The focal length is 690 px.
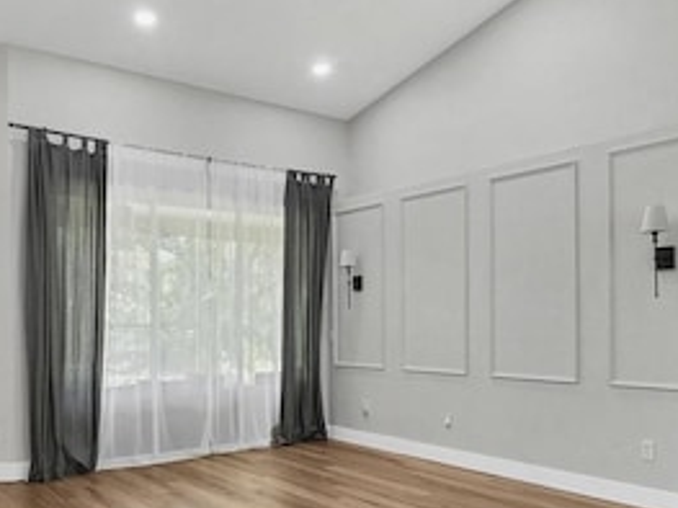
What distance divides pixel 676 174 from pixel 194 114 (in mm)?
3992

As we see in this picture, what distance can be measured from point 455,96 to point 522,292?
6.13 ft

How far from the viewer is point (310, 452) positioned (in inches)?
243

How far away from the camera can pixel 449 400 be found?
570 centimetres

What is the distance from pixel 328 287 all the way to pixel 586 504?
136 inches

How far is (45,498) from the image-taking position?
15.2 ft

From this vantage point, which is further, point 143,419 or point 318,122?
point 318,122

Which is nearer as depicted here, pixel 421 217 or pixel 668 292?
pixel 668 292

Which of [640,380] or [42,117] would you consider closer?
[640,380]

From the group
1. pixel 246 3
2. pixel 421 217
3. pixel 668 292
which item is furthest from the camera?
pixel 421 217

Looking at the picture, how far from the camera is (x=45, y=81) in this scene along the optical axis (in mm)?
5566

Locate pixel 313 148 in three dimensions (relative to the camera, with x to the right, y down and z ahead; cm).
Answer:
(-24, -102, 704)

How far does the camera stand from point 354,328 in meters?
6.77

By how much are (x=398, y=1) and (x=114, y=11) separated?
2.06m

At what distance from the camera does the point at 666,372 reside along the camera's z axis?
4.25 m

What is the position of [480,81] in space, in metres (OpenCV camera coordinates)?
(1.18, -1.38, 5.78)

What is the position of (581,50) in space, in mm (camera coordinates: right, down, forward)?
(1744, -1424, 5024)

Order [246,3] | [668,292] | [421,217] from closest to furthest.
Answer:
[668,292] → [246,3] → [421,217]

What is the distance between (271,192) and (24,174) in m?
2.17

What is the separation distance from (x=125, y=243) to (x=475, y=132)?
3.05 metres

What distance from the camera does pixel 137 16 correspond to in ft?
17.0

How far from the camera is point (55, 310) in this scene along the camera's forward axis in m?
5.32

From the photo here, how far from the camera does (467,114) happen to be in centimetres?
588
